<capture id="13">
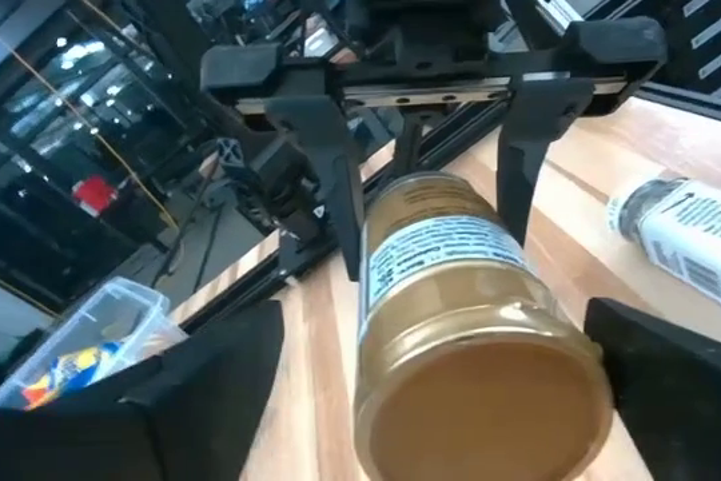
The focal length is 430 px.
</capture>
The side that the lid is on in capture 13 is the right.
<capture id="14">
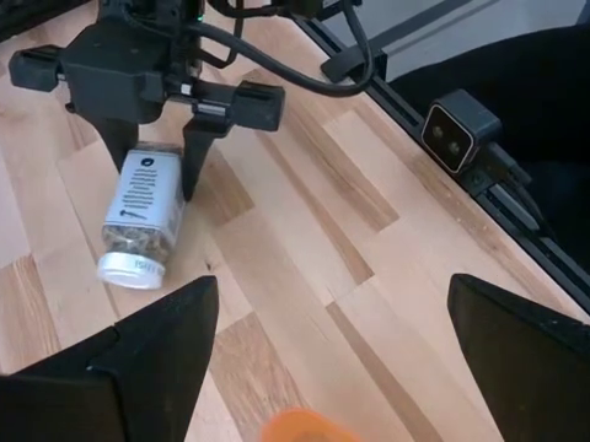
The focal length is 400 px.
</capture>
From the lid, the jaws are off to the right as seen in the photo.
